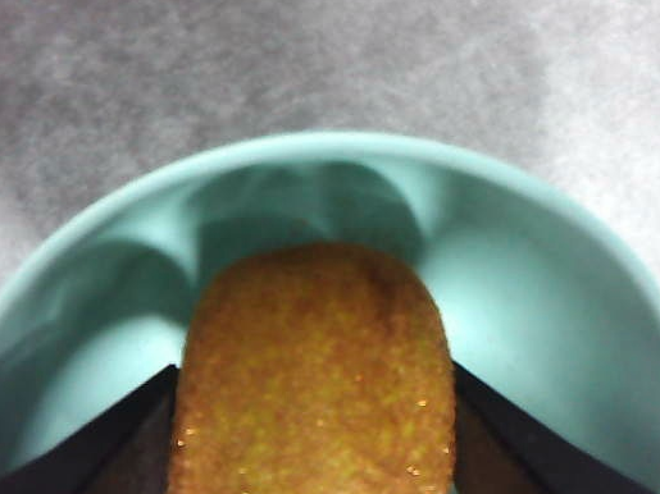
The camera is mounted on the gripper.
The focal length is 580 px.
deeper of the golden oval fruit seen at (315, 406) and point (237, 251): point (237, 251)
depth to point (148, 68) (cm): 12.8
point-to-point distance point (36, 97)–point (148, 68) (cm): 2.6
3D distance between the golden oval fruit seen at (315, 406) and point (606, 457) (cm): 5.8
